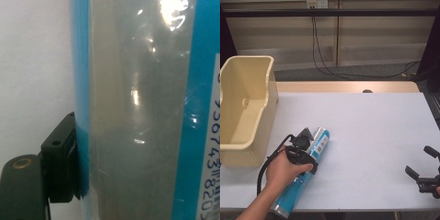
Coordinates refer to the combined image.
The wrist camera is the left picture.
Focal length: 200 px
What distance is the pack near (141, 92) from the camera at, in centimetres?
5.4 centimetres.
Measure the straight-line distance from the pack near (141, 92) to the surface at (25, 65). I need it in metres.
0.074 metres.
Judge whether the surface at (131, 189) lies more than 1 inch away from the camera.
Yes.
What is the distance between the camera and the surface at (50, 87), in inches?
4.2 inches.
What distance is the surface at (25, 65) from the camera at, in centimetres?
10.4 centimetres.
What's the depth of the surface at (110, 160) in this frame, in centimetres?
6.2 centimetres.
